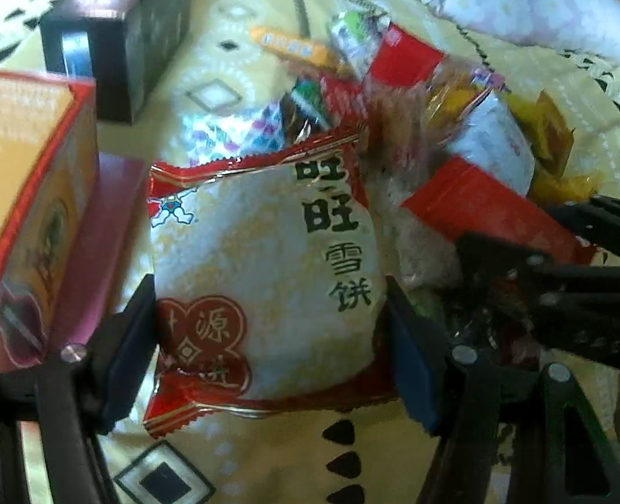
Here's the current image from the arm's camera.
Prompt: Depth reading at the glossy rice cracker packet at pixel (269, 285) in inches? Digits only.
Response: 3.8

Prompt: Estimate how far from the lens point (274, 115) is. Report lengths in inches. Digits only.
Response: 9.4

Prompt: What's the camera's distance to point (17, 184) in inches? Digits only.
Response: 3.8

Prompt: From the glossy rice cracker packet at pixel (269, 285), how far is point (552, 112) in inches? Digits only.
Response: 15.6

Prompt: Checking: how far is point (552, 112) from my camera right now in inches? Digits only.
Response: 12.3

Prompt: What depth would a depth sensor at the camera report for point (341, 99) in inches? Digits only.
Response: 9.6

Prompt: Depth to point (373, 98), please. Report lengths in inches. Digits only.
Response: 9.8

